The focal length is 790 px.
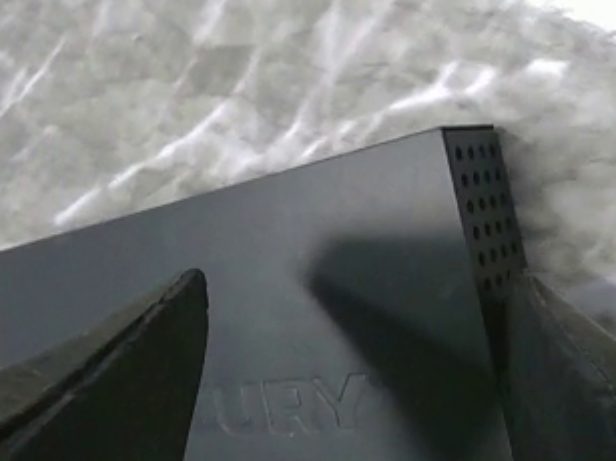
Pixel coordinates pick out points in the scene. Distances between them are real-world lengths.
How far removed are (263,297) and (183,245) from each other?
0.084 ft

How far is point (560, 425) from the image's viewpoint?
0.099 m

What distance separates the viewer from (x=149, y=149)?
227mm

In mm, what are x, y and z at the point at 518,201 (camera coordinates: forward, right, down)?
(160, 44, -6)

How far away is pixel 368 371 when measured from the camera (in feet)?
0.516

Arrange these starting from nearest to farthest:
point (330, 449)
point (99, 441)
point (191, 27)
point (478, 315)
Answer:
1. point (99, 441)
2. point (478, 315)
3. point (330, 449)
4. point (191, 27)

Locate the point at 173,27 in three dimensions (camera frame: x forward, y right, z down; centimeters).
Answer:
(21.5, -3.6, -5.5)

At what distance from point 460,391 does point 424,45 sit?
0.074 meters

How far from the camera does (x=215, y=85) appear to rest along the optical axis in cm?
20.9

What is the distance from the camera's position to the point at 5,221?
10.76 inches

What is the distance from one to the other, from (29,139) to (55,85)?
0.073 feet

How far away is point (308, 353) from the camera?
0.544 feet

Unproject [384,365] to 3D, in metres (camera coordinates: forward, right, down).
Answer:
(0.155, 0.015, 0.026)

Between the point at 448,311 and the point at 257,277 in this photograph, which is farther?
the point at 257,277

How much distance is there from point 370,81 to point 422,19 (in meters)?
0.019

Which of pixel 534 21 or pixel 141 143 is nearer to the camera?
pixel 534 21

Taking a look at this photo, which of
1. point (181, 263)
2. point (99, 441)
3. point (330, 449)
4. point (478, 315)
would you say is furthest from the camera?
point (181, 263)

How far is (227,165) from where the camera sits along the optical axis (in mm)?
209

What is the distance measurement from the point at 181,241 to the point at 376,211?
5.4cm

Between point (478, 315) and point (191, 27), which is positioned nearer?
point (478, 315)

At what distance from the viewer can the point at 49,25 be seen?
24.8 centimetres

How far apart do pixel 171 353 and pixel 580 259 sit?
81 mm

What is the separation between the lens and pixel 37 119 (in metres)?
0.257
